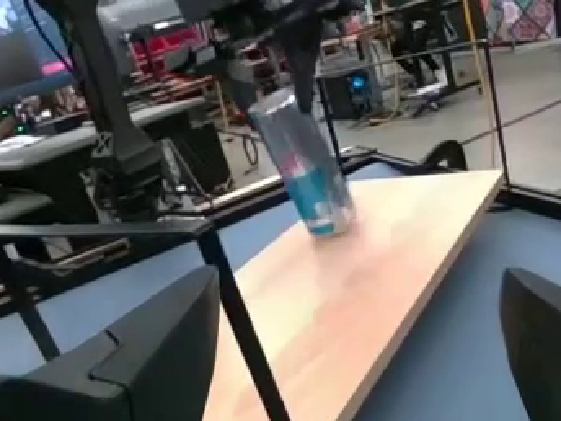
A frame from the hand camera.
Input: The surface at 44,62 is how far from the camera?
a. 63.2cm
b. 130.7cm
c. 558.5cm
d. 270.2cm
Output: b
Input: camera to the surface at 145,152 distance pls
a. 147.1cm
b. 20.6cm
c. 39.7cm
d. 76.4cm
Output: d
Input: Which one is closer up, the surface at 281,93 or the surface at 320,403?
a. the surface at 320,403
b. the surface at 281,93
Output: a
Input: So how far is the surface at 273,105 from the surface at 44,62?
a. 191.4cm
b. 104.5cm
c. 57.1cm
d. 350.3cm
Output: b
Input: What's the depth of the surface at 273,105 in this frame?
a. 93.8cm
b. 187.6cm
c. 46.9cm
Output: c
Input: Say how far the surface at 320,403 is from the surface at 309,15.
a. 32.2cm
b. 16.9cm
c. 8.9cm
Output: a
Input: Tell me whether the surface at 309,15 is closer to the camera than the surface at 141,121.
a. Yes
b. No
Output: a
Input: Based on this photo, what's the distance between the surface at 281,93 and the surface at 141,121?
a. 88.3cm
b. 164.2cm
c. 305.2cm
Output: a
